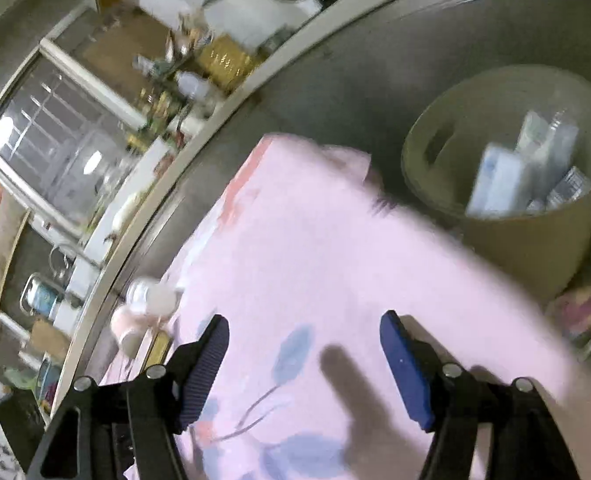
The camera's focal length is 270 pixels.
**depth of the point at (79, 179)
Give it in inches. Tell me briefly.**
About 41.0 inches.

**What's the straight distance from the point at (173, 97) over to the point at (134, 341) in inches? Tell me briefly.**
About 41.4 inches, straight-line.

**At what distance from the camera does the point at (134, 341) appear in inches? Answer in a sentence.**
That's 12.6 inches.

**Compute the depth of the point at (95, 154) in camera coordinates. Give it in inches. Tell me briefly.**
41.9 inches or so.

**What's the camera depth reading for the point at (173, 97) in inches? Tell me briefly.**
38.3 inches, roughly.

